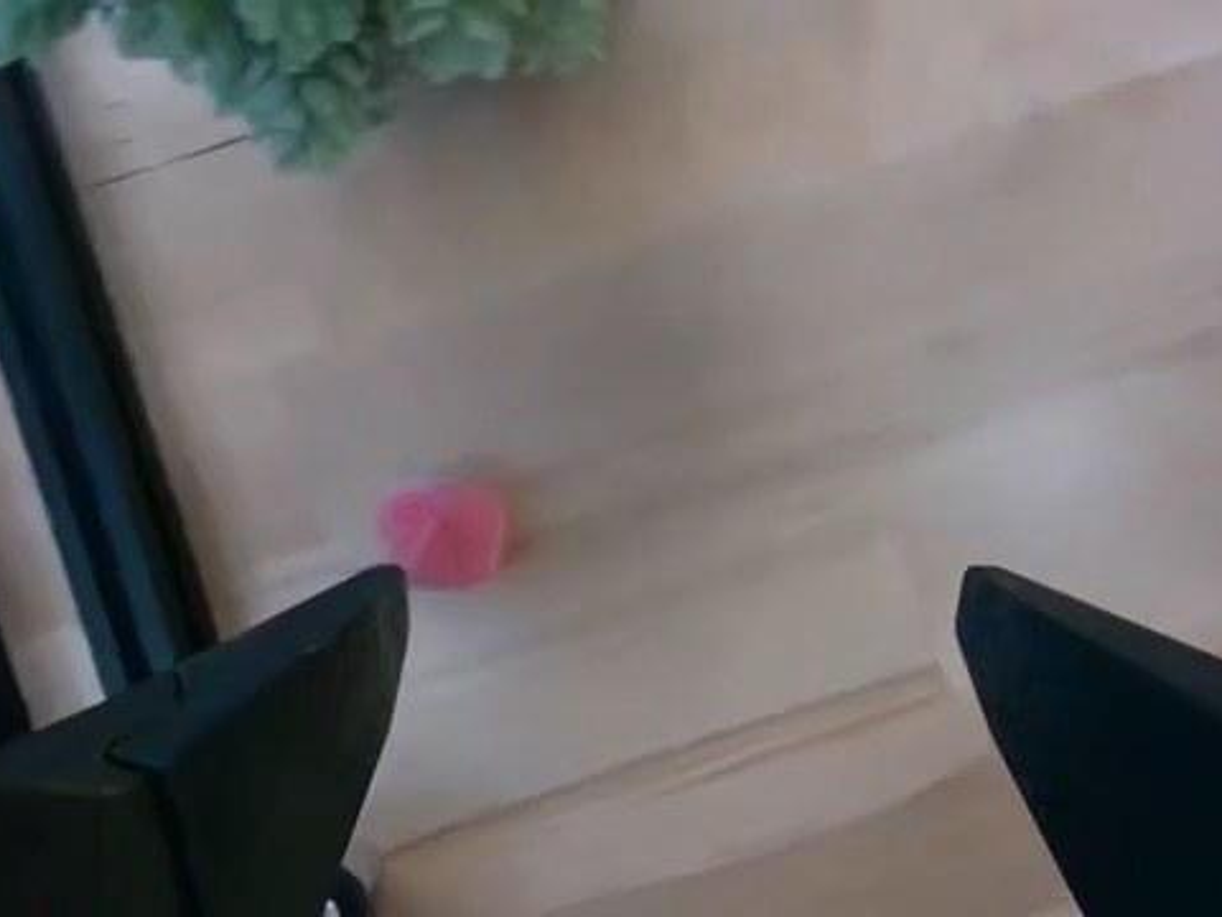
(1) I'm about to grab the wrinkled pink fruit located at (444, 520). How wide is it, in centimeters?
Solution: 3.0 cm.
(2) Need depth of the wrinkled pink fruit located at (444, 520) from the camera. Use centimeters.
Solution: 19.1 cm.
